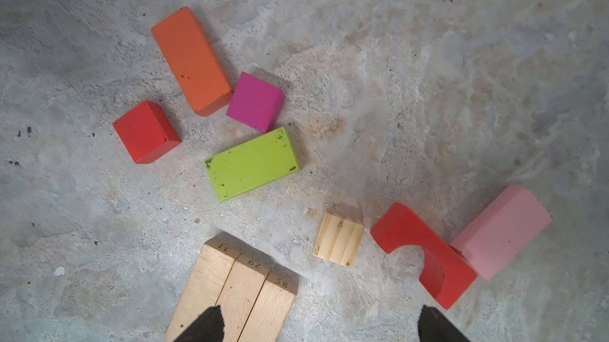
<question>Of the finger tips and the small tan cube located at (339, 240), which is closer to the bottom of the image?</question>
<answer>the finger tips</answer>
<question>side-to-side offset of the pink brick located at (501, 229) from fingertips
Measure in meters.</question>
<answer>0.126 to the right</answer>
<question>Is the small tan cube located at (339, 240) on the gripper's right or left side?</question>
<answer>right</answer>
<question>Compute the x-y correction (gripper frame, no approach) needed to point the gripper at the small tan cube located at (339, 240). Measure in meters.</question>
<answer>0.016 to the right, 0.020 down</answer>
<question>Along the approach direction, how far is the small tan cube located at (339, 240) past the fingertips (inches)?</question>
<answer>2.8</answer>
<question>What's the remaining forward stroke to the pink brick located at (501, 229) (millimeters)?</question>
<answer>70</answer>
